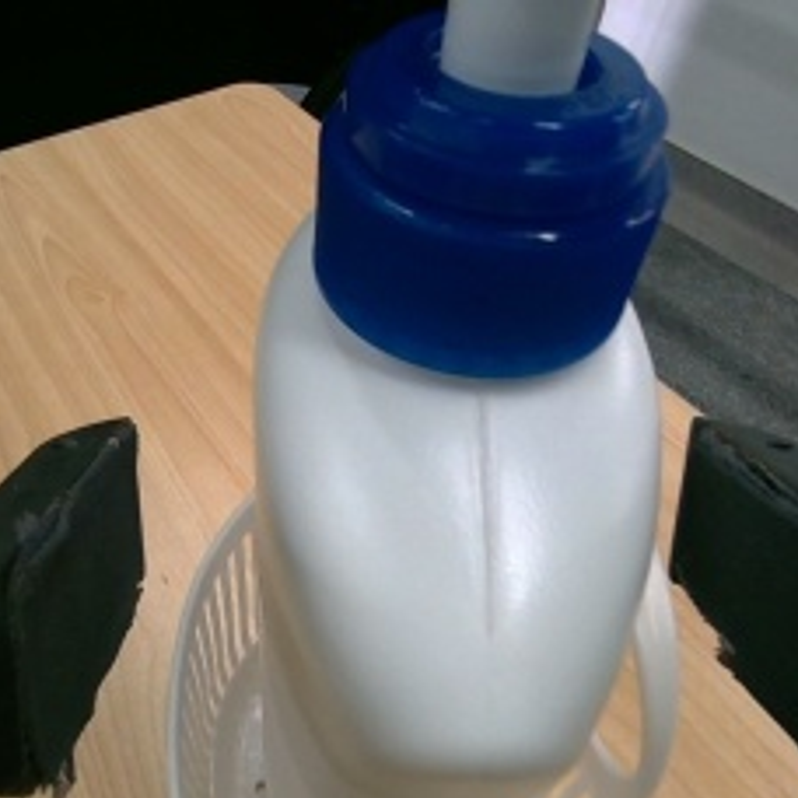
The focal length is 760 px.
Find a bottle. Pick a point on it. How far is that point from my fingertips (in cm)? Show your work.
Where the fingertips would meet: at (401, 463), depth ≈ 11.2 cm
Bottle: at (460, 446), depth ≈ 8.0 cm
Ahead = object depth - fingertip depth = 8.0 - 11.2 = -3.2 cm
Right of the fingertips ≈ 0.4 cm
Down from the fingertips ≈ -0.4 cm
Distance = √(ahead² + right² + down²) = √((-3.2)² + 0.4² + (-0.4)²) = 3.2 cm
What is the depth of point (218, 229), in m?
0.440
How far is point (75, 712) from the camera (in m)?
0.076
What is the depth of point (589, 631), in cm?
7.6
